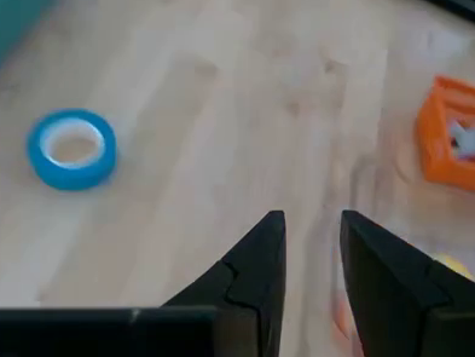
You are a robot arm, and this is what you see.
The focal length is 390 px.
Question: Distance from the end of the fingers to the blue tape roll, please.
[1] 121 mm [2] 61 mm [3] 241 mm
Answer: [3]

